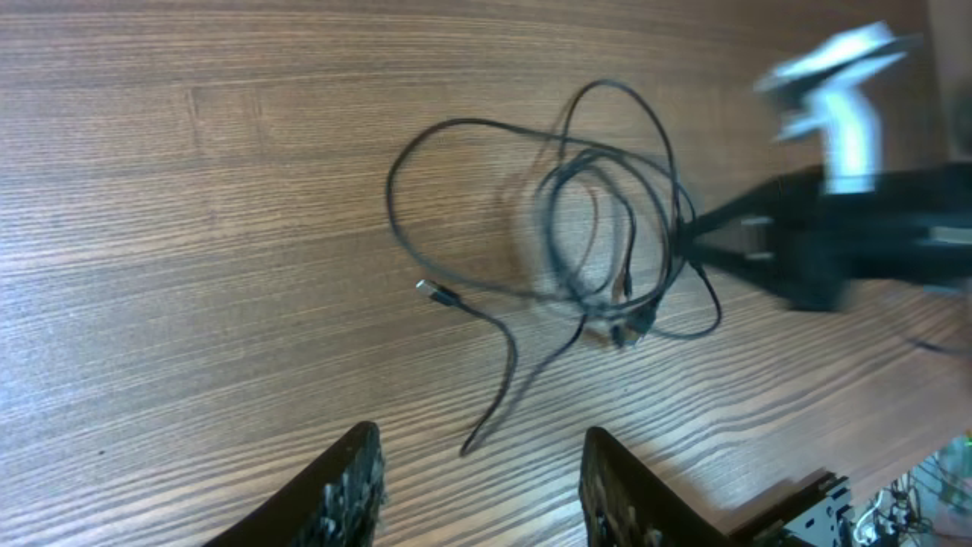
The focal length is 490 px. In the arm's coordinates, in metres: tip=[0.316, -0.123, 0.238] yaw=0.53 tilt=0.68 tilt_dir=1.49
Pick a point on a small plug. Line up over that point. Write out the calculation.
Small plug: at (430, 289)
Going straight down, the gripper lands at: (323, 352)
Gap right in the picture ≈ 0.073 m
Gap up in the picture ≈ 0.044 m
Picture right, in the arm's axes = (cos(yaw), sin(yaw)) = (cos(0.53), sin(0.53)) = (0.863, 0.506)
Picture up, in the arm's axes = (-sin(yaw), cos(yaw)) = (-0.506, 0.863)
Move = gap right * picture right + gap up * picture up = 0.073 * (0.863, 0.506) + 0.044 * (-0.506, 0.863) = (0.041, 0.075) m
Target = tip + move = (0.316, -0.123) + (0.041, 0.075) = (0.357, -0.048) m
Distance to move = sqrt(0.041^2 + 0.075^2) = 0.085 m
Lined up already (within 0.02 m)? 0.085 >= 0.02, so no
